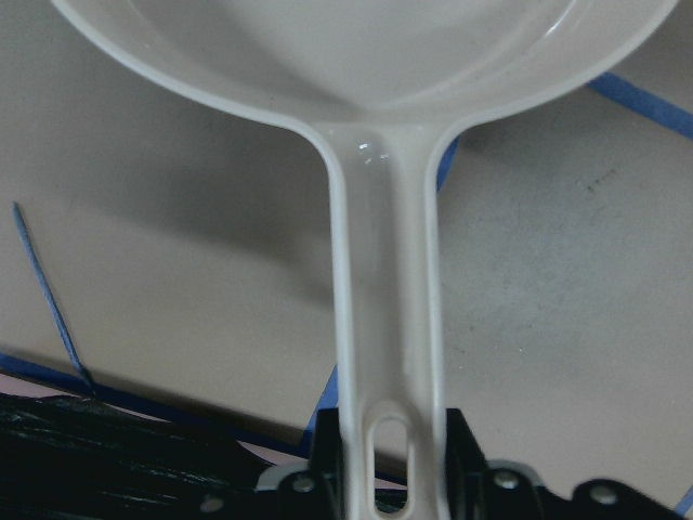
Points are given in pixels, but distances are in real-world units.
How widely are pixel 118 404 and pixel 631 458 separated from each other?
29.5 cm

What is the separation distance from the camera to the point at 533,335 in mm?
267

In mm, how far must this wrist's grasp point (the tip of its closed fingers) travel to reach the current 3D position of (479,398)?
133

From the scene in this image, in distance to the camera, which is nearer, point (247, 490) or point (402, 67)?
point (402, 67)

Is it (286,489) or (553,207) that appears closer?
(286,489)

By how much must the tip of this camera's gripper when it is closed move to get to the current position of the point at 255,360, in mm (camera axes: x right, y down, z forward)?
(-62, -6, 105)

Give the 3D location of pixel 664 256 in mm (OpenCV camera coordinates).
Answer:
(160, -3, 254)

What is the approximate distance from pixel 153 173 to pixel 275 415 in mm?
142

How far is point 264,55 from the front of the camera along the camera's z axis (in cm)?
20.1

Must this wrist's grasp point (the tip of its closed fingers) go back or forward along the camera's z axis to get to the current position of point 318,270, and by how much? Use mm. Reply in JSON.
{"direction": "forward", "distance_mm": 90}

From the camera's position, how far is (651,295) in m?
0.261

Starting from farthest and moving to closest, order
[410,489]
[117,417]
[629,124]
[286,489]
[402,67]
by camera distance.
1. [117,417]
2. [629,124]
3. [402,67]
4. [410,489]
5. [286,489]

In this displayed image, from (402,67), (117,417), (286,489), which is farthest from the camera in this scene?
(117,417)

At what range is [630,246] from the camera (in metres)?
0.252

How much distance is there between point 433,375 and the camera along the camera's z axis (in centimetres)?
14.6

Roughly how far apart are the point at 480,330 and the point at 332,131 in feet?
0.509

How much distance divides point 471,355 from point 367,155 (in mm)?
154

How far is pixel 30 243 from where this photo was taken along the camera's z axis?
0.789ft

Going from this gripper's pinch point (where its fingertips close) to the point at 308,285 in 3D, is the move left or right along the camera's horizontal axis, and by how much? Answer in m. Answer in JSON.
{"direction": "left", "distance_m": 0.033}

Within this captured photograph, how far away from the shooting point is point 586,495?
105 millimetres

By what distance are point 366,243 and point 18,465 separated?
196 mm

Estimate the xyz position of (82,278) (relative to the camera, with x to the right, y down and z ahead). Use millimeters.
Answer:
(-131, 8, 248)

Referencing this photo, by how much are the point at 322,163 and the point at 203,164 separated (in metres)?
0.055

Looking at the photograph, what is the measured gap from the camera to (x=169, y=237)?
24.2 cm

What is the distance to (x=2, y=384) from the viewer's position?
0.257 metres

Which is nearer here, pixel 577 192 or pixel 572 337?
pixel 577 192

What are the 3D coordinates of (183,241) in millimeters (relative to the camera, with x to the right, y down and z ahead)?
(-80, -10, 243)
